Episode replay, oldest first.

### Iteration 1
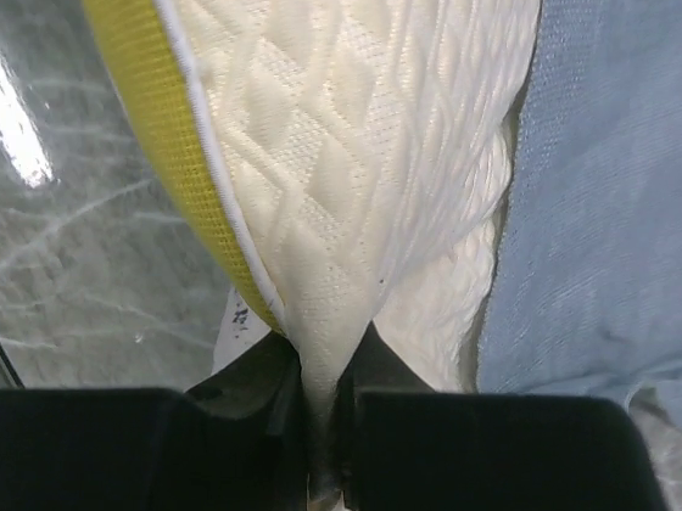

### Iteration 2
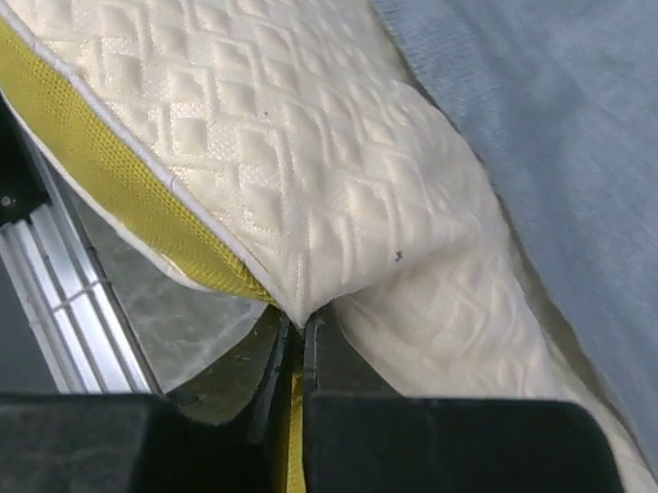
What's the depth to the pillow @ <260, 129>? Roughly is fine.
125 mm.
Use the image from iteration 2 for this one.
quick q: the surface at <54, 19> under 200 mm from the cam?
Yes.
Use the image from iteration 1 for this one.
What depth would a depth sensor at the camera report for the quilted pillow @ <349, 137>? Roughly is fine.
108 mm.
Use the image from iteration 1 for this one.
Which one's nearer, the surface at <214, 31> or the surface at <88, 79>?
The surface at <214, 31>.
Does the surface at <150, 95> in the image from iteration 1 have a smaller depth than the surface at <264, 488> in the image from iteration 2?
No.
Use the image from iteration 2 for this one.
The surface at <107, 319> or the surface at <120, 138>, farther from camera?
The surface at <107, 319>.
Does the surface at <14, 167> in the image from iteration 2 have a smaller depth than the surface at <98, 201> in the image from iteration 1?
No.
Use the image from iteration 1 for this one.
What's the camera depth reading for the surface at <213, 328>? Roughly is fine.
341 mm.
